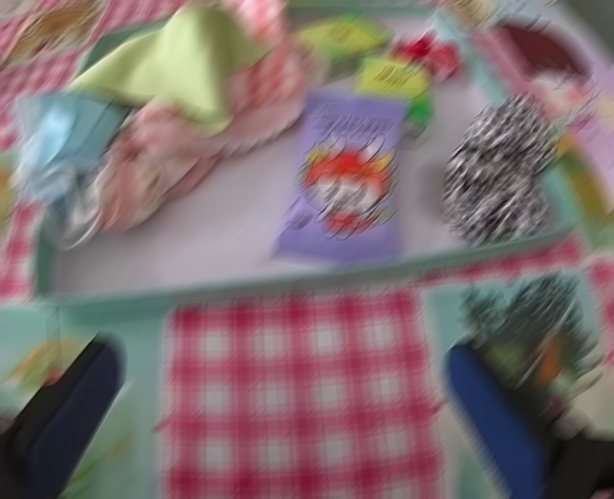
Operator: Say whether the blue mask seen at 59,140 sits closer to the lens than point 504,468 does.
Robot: Nope.
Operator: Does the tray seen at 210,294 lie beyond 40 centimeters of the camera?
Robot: Nope.
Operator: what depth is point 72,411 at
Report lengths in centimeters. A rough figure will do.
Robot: Approximately 7 centimeters.
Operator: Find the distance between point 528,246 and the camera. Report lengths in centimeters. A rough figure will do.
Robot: Approximately 19 centimeters.
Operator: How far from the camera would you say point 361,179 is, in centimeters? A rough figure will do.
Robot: Approximately 19 centimeters.
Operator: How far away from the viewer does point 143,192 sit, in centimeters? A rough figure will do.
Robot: Approximately 18 centimeters.
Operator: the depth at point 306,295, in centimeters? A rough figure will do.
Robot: Approximately 19 centimeters.
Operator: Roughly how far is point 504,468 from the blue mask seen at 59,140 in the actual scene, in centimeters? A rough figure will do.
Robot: Approximately 23 centimeters.
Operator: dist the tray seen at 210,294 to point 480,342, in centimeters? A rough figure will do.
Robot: Approximately 13 centimeters.
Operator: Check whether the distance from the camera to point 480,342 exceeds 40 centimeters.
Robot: Nope.
